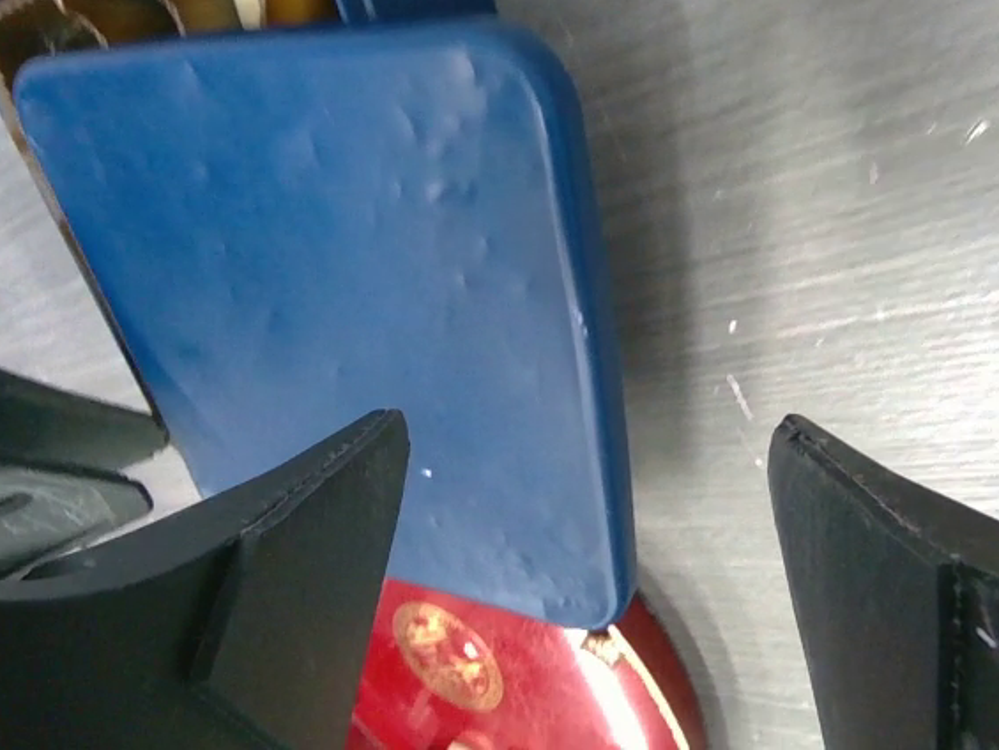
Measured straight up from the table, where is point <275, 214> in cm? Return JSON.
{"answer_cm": 6.7}

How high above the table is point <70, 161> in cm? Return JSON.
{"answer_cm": 7.7}

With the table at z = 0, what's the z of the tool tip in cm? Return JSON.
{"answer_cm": 9.7}

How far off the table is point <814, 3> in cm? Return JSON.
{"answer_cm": 0.0}

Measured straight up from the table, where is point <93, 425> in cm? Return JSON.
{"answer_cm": 8.0}

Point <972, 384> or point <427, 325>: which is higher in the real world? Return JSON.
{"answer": "point <427, 325>"}

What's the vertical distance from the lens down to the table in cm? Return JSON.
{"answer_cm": 20.5}

